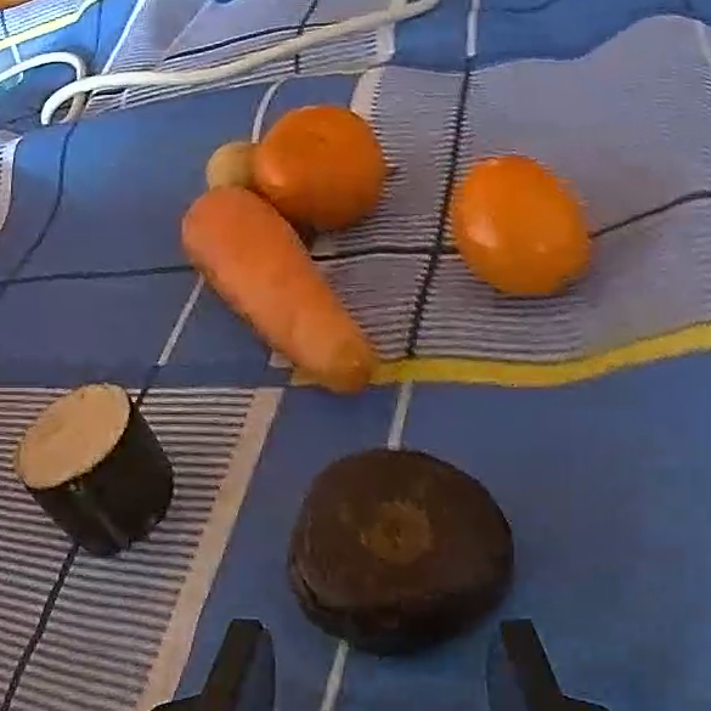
1. To slide the carrot at x=243, y=247 away from the dark round slice at x=398, y=559, which way should I push it, left or right, from the camera's view?
Left.
2. Using column numbers that increase to the right, is the column of the dark round slice at x=398, y=559 the smaller number compared with the carrot at x=243, y=247?
No.
3. Suppose a depth-based mist overlay is applied to the picture. Which of the carrot at x=243, y=247 or the dark round slice at x=398, y=559 would be hidden more by the mist?
The carrot.
4. If the camera's view of one object were obstructed by the other after lining them up, which would be doing the obstructing, the carrot at x=243, y=247 or the dark round slice at x=398, y=559?
The dark round slice.
